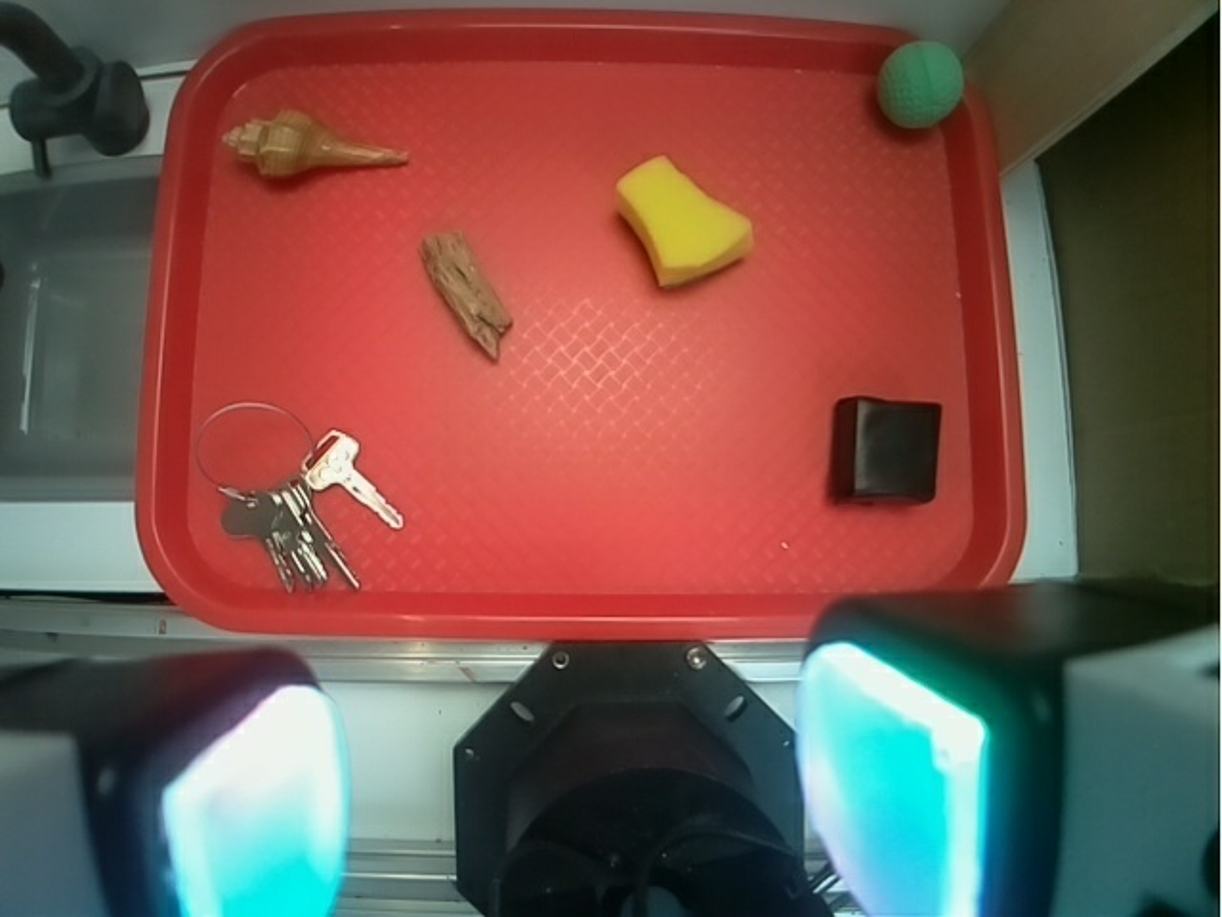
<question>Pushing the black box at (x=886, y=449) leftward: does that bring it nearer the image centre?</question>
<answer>yes</answer>
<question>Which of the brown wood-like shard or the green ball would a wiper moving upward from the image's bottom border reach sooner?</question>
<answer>the brown wood-like shard</answer>
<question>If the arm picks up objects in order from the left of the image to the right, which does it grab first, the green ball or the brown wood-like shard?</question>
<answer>the brown wood-like shard</answer>
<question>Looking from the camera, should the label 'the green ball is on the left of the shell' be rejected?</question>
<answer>yes</answer>
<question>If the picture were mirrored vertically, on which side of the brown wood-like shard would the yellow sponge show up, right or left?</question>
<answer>right</answer>
